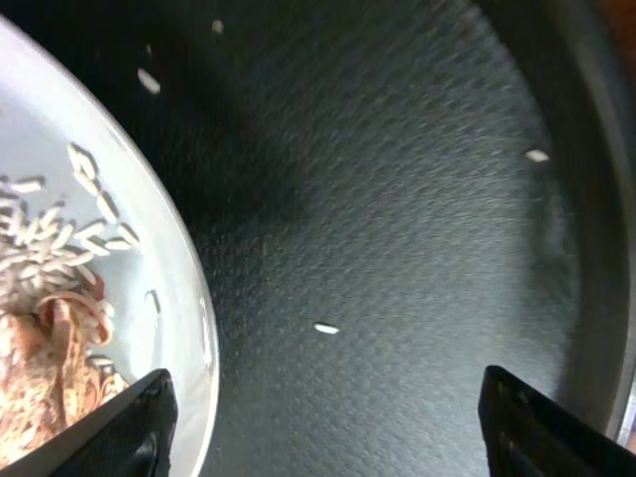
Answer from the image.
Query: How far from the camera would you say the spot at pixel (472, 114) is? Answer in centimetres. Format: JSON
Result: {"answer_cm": 13.4}
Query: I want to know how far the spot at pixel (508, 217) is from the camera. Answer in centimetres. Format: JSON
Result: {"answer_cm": 14.7}
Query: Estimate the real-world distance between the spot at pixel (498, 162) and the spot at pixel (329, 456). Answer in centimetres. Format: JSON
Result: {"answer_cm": 11.9}
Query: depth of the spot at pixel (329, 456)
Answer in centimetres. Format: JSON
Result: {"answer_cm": 15.4}
